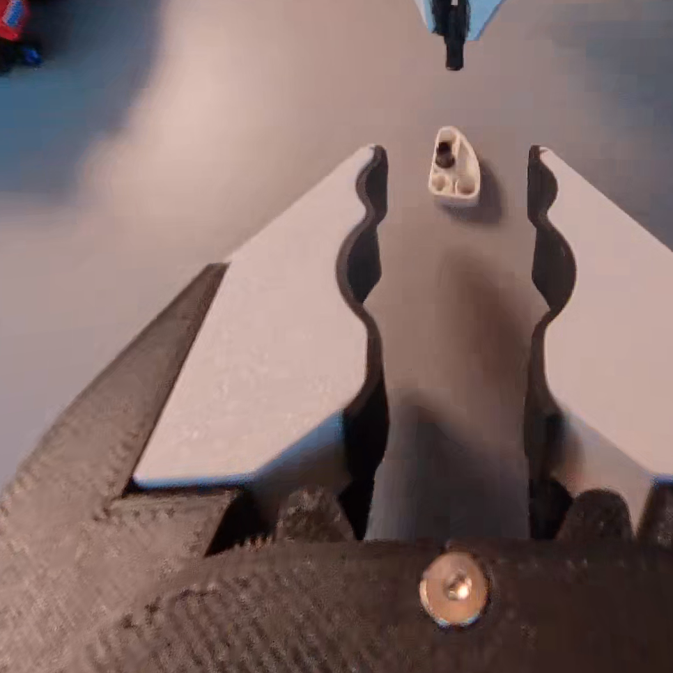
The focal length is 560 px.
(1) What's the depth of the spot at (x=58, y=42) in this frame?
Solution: 20.9 cm
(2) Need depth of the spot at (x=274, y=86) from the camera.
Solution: 18.7 cm
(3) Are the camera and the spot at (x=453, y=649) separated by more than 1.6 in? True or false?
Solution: true
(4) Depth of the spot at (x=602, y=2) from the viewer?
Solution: 16.5 cm
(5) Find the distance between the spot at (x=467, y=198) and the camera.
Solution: 15.8 cm
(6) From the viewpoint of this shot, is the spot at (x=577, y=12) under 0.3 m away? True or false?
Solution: true
